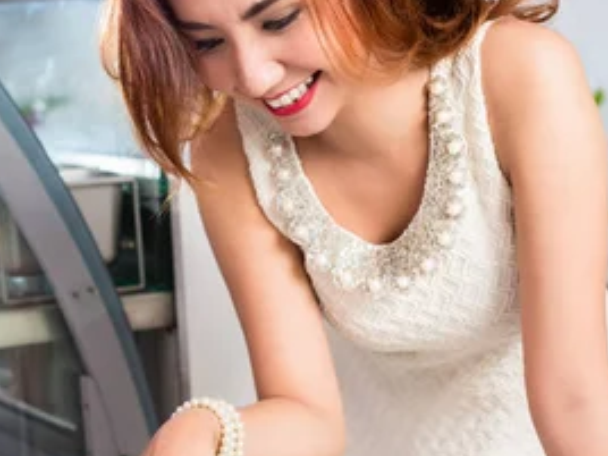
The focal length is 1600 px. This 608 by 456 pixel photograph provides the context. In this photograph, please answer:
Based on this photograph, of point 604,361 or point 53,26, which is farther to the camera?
point 53,26

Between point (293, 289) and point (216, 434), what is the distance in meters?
0.32

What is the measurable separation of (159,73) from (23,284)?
0.66m

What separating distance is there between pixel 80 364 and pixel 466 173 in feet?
2.53

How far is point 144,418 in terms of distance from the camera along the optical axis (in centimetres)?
221

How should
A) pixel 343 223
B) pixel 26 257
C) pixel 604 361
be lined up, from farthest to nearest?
pixel 26 257
pixel 343 223
pixel 604 361

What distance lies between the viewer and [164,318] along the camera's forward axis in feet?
8.18

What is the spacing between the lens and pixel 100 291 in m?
2.21

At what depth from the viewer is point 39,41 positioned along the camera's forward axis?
248 cm

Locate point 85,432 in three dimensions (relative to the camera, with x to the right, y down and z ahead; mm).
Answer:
(-303, 283, 2195)

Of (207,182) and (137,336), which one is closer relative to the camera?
(207,182)

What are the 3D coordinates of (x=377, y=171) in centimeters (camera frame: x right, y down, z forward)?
(8, -6, 178)

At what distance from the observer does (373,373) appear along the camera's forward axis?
6.38 ft

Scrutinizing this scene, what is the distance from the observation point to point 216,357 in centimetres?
252

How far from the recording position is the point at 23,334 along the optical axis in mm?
2199

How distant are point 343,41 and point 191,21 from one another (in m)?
0.14

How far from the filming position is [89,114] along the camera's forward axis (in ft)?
8.21

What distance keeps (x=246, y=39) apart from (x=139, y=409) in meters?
0.88

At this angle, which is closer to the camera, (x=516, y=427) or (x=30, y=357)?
(x=516, y=427)

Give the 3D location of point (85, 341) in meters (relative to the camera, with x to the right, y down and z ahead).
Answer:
(-0.30, 0.16, 2.19)

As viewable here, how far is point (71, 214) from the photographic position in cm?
217

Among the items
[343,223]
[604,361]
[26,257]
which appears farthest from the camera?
[26,257]

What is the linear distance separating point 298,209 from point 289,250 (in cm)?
6
